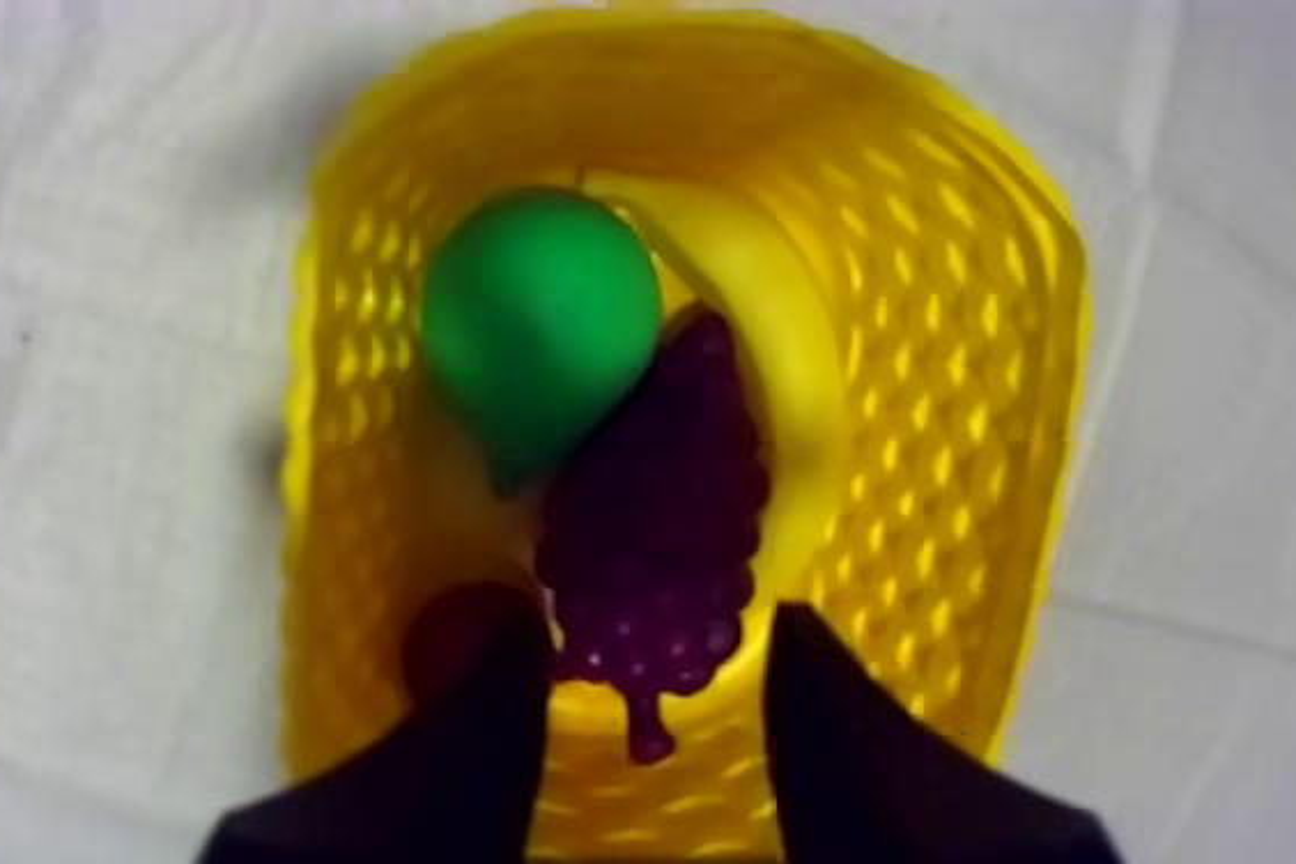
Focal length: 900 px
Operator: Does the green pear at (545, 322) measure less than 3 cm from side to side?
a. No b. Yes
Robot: a.
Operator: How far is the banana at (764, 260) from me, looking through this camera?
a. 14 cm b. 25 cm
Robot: b.
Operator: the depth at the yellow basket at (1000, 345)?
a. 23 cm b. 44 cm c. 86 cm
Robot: a.
